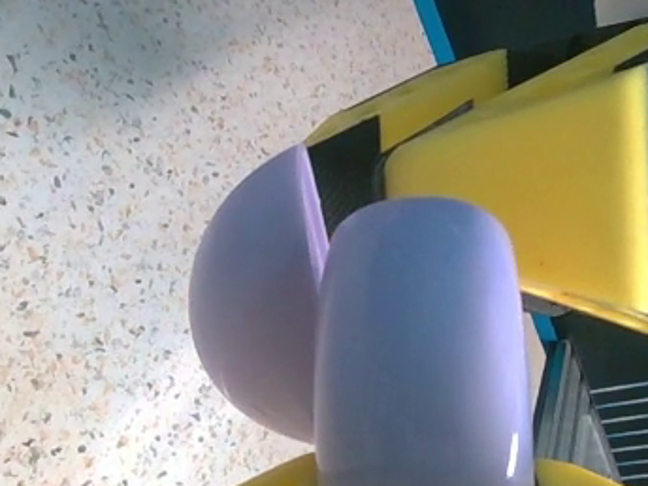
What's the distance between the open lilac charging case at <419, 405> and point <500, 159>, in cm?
approximately 5.1 cm
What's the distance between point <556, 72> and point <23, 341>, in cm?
approximately 14.9 cm
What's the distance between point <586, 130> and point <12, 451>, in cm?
approximately 15.8 cm
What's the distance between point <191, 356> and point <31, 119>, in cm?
approximately 8.7 cm
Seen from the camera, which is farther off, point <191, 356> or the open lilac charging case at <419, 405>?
point <191, 356>
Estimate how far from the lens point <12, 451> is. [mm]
approximately 189 mm
